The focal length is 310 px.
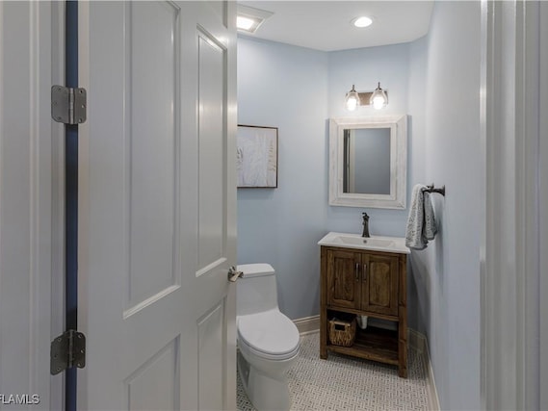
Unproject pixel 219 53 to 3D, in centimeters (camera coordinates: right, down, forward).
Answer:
(-23, -63, 131)

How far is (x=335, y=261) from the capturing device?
235 cm

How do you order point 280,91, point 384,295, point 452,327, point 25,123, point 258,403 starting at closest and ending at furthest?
point 25,123, point 452,327, point 258,403, point 384,295, point 280,91

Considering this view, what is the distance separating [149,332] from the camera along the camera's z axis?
0.89 metres

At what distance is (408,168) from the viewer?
2.59 metres

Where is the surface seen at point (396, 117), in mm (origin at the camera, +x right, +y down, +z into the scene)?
(1021, -730, 2590)

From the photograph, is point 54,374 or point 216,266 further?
point 216,266

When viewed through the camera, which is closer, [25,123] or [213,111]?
[25,123]

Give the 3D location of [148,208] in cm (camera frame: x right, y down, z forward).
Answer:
(-35, 1, 90)

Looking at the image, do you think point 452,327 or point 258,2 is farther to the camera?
point 258,2

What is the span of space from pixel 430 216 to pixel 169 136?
1330 mm

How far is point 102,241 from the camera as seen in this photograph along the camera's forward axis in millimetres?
744

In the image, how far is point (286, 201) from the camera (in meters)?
2.70

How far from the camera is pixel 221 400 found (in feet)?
4.42

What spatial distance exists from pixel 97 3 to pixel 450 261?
1468mm

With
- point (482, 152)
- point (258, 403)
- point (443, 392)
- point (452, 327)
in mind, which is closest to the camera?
point (482, 152)

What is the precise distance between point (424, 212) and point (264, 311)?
4.26 ft

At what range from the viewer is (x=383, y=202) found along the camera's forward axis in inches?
104

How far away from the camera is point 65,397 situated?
736 mm

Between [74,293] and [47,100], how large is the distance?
0.43m

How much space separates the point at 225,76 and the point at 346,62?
176 cm

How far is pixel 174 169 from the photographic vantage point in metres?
1.01

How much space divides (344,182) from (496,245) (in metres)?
2.38
